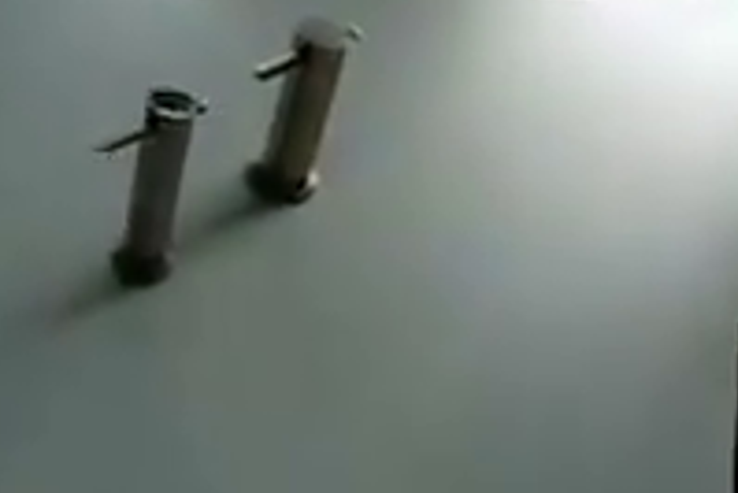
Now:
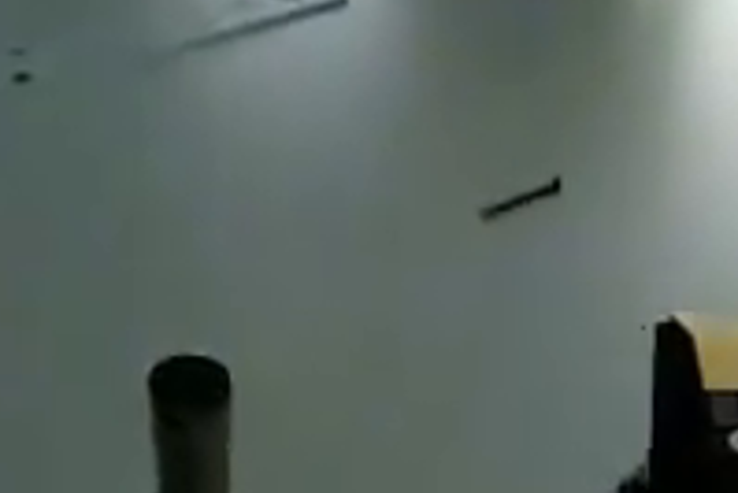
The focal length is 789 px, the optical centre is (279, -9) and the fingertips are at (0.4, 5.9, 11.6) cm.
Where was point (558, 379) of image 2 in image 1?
[224, 91]
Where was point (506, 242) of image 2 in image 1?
[216, 2]
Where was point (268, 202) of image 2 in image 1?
out of view
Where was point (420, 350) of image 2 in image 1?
[118, 55]
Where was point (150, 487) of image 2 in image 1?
out of view
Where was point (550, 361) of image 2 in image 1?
[223, 79]
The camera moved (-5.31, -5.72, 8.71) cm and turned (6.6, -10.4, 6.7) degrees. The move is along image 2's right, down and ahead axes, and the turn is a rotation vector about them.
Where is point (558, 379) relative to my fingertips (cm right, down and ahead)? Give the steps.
In image 1: (224, 91)
Lens distortion: too large to triangulate
Depth ~ 24.3 cm
Right of the camera ~ 9.9 cm
Down from the camera ~ 13.8 cm
Offset = (right, down, depth) - fingertips = (9.9, 13.8, 24.3) - (0.4, 5.9, 11.6) = (9.5, 7.9, 12.7) cm
If I closed now, would that point be between the fingertips? no
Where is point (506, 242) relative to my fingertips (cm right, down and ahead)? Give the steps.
In image 1: (216, 2)
Lens distortion: too large to triangulate
Depth ~ 31.9 cm
Right of the camera ~ 9.8 cm
Down from the camera ~ 10.9 cm
Offset = (right, down, depth) - fingertips = (9.8, 10.9, 31.9) - (0.4, 5.9, 11.6) = (9.4, 5.0, 20.3) cm
If I closed now, would that point be between the fingertips? no
